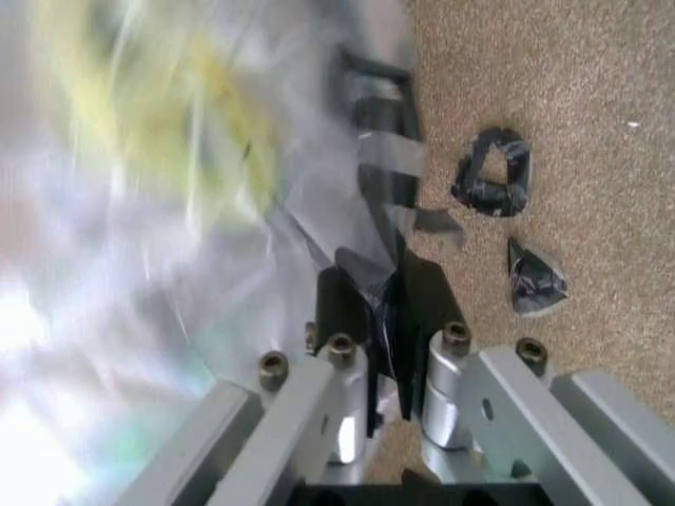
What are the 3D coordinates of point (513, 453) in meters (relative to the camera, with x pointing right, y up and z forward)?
(0.036, -0.030, 0.068)

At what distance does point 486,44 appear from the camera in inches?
11.79

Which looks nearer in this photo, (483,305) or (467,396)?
(467,396)

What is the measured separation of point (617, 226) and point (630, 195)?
0.021 m

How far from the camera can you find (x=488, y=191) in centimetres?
31.7

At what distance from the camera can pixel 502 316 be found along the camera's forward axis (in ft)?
1.108

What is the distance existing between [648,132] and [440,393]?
1.051 feet

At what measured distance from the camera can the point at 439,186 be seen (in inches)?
12.97

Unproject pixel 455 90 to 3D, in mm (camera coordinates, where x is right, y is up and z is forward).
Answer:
(111, 113, 312)

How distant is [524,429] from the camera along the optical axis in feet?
0.207

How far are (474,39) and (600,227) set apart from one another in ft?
0.553

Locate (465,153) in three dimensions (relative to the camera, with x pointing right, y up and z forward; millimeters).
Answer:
(123, 71, 319)

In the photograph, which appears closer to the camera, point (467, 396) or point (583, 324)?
point (467, 396)

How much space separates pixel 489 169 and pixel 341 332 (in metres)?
0.273

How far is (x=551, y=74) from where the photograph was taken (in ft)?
0.956

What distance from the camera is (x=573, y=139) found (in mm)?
296

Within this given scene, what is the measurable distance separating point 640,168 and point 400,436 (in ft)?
0.969

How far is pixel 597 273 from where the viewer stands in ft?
1.017

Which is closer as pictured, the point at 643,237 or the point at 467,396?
the point at 467,396

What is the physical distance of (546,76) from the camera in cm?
29.3
